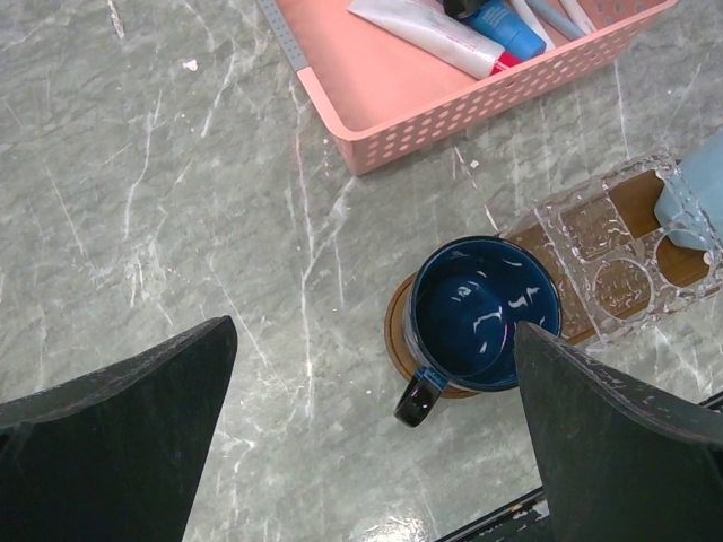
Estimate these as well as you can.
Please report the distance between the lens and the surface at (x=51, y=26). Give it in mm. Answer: 440 mm.
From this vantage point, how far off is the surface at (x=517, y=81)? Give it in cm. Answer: 36.9 cm.
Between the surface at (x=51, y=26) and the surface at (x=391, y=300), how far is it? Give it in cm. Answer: 38.3 cm.
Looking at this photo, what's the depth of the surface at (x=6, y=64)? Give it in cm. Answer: 43.1 cm.
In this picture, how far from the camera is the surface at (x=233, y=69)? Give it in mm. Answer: 432 mm.
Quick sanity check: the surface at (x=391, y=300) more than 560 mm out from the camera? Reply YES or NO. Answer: NO.
